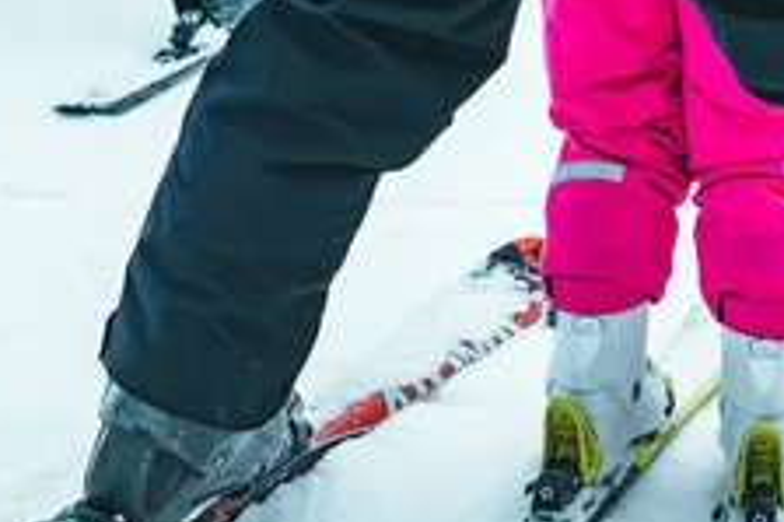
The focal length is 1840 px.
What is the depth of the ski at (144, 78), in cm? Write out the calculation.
Opposite edges: (67, 117), (227, 31)
Actual span ≈ 36.1 cm
Span in pixels = √((227 − 67)² + (117 − 31)²) = 182 px
Depth = focal length × actual span / span in pixels = 1840 × 36.1 / 182 = 365.0 cm
